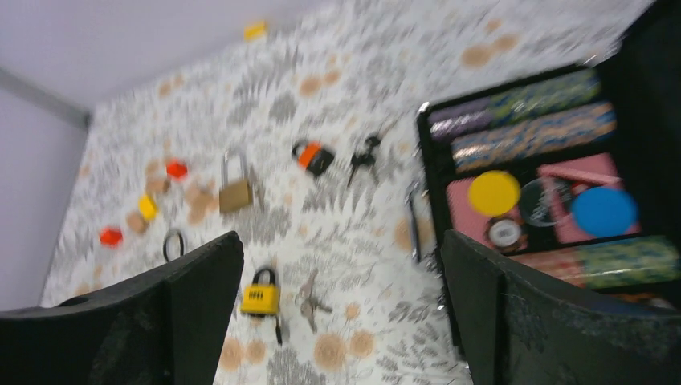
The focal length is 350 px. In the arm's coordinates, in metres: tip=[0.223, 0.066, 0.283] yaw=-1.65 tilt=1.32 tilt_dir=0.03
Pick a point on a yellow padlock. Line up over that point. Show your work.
Yellow padlock: pixel (258, 304)
Spot straight below the gripper: (444, 306)
Offset right in the image ≈ -0.226 m
Offset up in the image ≈ 0.010 m
Image right, in the arm's axes = (cos(yaw), sin(yaw)) = (cos(-1.65), sin(-1.65)) = (-0.079, -0.997)
Image up, in the arm's axes = (-sin(yaw), cos(yaw)) = (0.997, -0.079)
Move = offset right * image right + offset up * image up = -0.226 * (-0.079, -0.997) + 0.010 * (0.997, -0.079) = (0.028, 0.225) m
Goal = tip + move = (0.223, 0.066) + (0.028, 0.225) = (0.251, 0.291) m
Distance to move = sqrt(0.028^2 + 0.225^2) = 0.227 m
Lined up before the move (within 0.02 m)? 0.227 >= 0.02, so no
